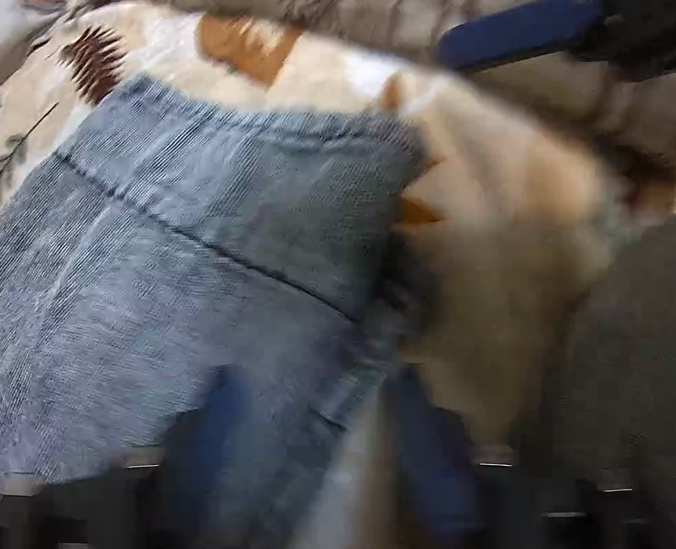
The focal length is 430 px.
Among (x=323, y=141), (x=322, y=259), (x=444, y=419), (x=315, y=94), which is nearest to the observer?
(x=444, y=419)

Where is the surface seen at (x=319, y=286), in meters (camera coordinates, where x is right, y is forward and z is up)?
(-0.006, 0.130, -0.004)

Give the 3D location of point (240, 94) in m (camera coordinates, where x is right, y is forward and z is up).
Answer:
(-0.047, 0.194, 0.089)

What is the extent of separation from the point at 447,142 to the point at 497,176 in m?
0.024

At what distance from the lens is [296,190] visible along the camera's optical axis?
14.7 centimetres

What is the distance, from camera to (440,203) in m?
0.144

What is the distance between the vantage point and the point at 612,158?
144mm

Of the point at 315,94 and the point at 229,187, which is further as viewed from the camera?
the point at 315,94

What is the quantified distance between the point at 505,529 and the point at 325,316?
0.267ft

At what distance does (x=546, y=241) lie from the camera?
132 mm

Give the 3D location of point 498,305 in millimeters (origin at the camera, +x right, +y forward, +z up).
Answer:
(49, 124, -10)

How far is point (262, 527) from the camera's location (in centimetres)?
9.7

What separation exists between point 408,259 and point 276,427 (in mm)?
66

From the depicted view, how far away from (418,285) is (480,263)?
22mm

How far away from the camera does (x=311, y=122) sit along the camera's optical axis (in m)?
0.161

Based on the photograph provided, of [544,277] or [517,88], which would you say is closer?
[544,277]

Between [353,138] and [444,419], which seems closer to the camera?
[444,419]

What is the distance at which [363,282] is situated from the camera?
0.428 feet

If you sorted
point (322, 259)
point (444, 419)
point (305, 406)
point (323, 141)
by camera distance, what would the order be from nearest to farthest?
1. point (444, 419)
2. point (305, 406)
3. point (322, 259)
4. point (323, 141)

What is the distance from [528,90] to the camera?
0.531ft

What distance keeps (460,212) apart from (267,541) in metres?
0.118

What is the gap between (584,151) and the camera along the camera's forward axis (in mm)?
147

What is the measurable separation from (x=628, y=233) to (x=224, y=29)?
0.827ft
